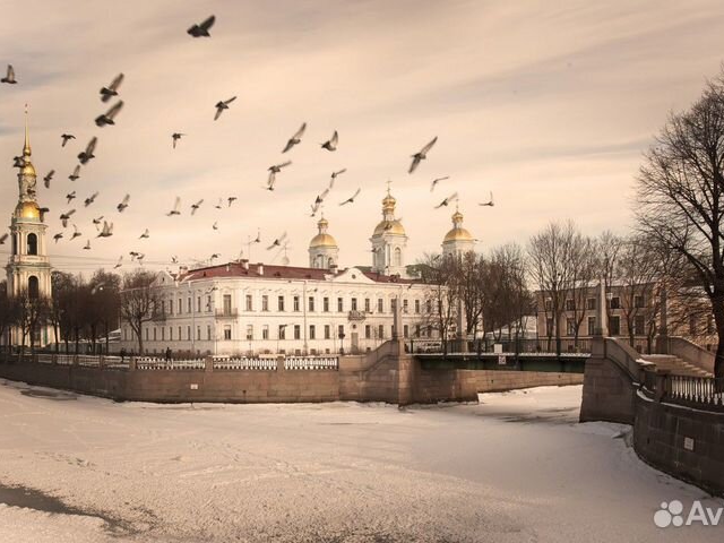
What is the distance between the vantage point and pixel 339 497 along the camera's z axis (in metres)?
24.7

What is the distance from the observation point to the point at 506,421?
4327 cm

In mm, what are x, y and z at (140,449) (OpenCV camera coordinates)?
(-9503, 7658, 33961)

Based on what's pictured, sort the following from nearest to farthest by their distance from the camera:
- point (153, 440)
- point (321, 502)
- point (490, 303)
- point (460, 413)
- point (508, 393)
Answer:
point (321, 502) < point (153, 440) < point (460, 413) < point (508, 393) < point (490, 303)

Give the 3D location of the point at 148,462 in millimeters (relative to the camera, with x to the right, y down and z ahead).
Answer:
(-8390, 7502, 31096)

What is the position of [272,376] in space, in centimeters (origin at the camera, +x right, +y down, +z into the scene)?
(-580, 675, 5091)

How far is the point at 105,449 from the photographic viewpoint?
34.2 m

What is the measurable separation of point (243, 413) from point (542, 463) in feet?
71.6

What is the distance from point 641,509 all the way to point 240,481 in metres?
13.1

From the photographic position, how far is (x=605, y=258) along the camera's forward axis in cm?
6545

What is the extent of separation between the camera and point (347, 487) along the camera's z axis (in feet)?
85.3

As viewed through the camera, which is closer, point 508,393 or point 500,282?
point 508,393

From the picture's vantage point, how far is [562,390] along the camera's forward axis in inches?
2423

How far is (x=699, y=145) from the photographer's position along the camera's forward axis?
34166mm

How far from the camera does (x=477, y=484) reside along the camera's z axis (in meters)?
26.3

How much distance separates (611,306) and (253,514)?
53119 millimetres

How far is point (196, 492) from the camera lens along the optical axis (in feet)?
84.1

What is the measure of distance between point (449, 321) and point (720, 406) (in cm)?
5538

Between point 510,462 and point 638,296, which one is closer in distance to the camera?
point 510,462

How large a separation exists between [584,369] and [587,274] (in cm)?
2692

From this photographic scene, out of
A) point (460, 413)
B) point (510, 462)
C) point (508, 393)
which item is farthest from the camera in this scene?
point (508, 393)

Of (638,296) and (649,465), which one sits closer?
(649,465)

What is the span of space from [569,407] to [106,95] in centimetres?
3586
